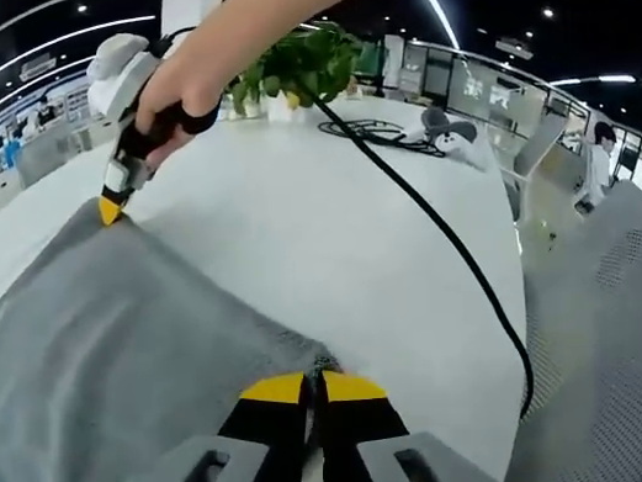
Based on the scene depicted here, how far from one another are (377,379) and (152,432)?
0.136 metres

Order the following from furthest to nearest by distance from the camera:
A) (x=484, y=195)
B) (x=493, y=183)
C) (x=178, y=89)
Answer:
(x=493, y=183), (x=484, y=195), (x=178, y=89)

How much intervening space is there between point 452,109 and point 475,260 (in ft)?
19.814

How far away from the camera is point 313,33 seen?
49.0cm

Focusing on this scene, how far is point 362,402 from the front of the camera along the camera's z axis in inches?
3.18

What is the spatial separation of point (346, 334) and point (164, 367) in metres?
0.119

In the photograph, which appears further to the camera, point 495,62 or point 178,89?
point 495,62

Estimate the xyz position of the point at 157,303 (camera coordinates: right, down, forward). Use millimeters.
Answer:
(-116, 43, 154)

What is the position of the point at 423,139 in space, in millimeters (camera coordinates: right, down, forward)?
(241, -243, 556)

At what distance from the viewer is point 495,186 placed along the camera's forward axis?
41.9cm

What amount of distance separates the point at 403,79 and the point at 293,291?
6.326m

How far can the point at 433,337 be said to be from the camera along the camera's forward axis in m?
0.165

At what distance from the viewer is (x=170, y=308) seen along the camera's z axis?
153 millimetres

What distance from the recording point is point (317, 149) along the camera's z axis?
1.528ft

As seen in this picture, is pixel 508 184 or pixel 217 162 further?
pixel 508 184

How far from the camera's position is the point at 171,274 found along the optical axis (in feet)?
0.603

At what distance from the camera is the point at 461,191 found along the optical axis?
37.5 centimetres

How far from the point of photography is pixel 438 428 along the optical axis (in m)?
0.112

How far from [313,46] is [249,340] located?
631mm

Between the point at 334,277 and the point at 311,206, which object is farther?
the point at 311,206

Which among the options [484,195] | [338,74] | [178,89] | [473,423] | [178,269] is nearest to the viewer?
[473,423]

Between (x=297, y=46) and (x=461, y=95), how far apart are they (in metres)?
5.722

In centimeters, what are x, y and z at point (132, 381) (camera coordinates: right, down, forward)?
(-11.2, 8.1, 10.7)
